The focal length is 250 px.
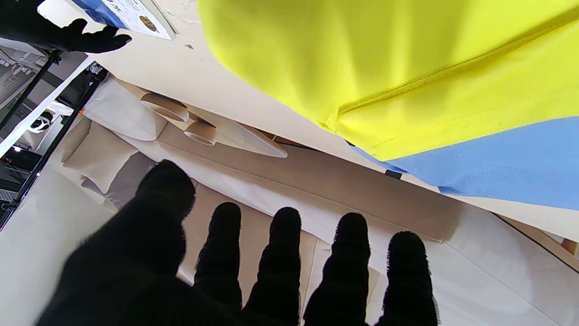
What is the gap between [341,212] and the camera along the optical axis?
0.499 metres

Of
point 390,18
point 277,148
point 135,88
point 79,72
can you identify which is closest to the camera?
point 390,18

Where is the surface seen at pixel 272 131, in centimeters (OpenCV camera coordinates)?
(-1.0, -8.0, 54.2)

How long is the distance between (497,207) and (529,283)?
0.492 ft

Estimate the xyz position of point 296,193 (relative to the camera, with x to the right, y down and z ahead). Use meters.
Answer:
(0.042, 0.057, 0.552)

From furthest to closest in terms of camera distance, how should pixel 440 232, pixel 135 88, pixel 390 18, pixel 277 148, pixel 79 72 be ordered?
pixel 79 72, pixel 135 88, pixel 277 148, pixel 440 232, pixel 390 18

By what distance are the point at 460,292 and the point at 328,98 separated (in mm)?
433

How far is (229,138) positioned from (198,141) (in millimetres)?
120

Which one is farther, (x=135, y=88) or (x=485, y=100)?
(x=135, y=88)

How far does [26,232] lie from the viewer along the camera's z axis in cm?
74.3

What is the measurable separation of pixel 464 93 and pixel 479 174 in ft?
0.396

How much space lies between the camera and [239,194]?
63.7 centimetres

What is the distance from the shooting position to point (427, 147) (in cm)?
18.2

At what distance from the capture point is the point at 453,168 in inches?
8.72

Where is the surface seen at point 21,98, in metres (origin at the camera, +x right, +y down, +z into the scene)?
(-1.059, -0.289, 1.003)

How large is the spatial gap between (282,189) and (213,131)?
310mm

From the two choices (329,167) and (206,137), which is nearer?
(329,167)

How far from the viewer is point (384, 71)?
15.4 cm

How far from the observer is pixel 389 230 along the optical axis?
465 mm

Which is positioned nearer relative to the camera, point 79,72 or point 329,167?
point 329,167

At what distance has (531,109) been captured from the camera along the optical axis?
0.417ft

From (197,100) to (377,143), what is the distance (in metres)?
0.530

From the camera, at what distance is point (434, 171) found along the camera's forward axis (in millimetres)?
237
